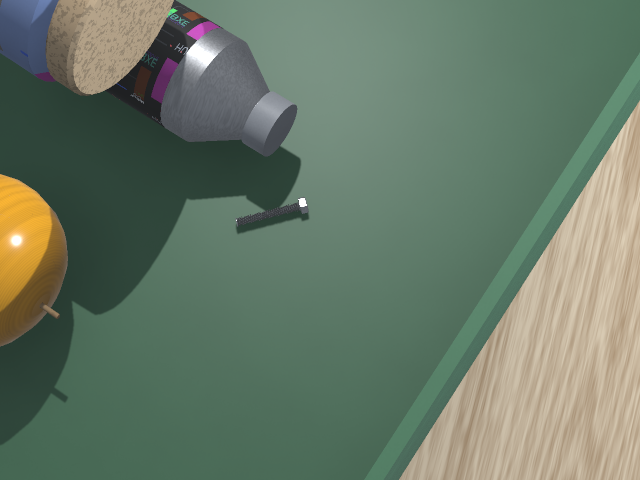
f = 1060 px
Q1. The bolt at (275, 212) vs the spot at (35, 58), which is nearer the lens?
A1. spot at (35, 58)

Q2. The spot at (38, 21) vs the bottle at (205, 86), which is nearer the lens?
A2. spot at (38, 21)

Q3. Measure the spot at (354, 226) to the bottle at (205, 86), straight line. Answer in m. Roughly is fine. Number only.
A3. 0.10

Q4. Distance of the bolt at (275, 212) relative to the spot at (197, 405)? Answer in m. Roughly is fine. Number only.
A4. 0.10

Q5. Please compute the straight-line distance between the spot at (117, 410) and the spot at (130, 76). Answer in m. Roughly is fine. Number only.
A5. 0.16

